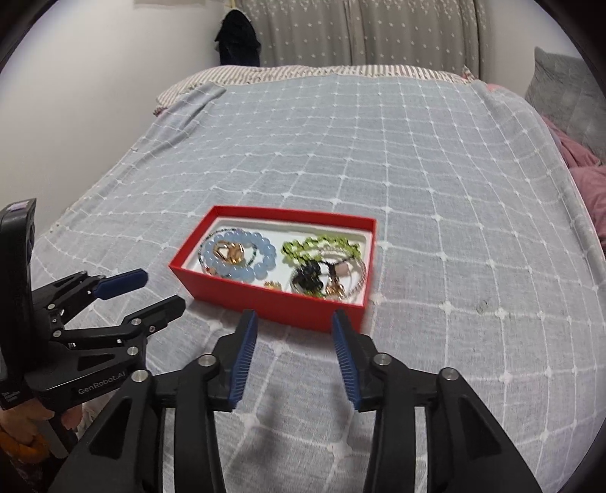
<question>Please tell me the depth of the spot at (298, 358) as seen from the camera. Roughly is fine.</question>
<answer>About 19 centimetres</answer>
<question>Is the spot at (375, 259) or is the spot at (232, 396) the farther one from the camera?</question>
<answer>The spot at (375, 259)</answer>
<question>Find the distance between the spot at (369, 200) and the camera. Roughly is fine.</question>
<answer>About 32 centimetres</answer>
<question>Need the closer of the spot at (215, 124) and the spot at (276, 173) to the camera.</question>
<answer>The spot at (276, 173)</answer>
